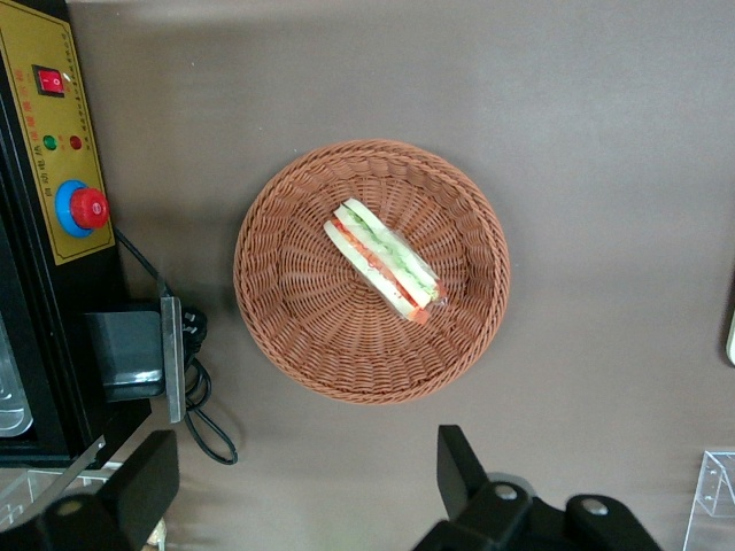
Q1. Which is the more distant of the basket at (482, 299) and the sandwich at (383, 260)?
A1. the basket

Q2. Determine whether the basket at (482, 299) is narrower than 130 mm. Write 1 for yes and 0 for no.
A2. 0

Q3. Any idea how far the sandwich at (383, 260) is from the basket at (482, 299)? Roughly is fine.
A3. approximately 134 mm

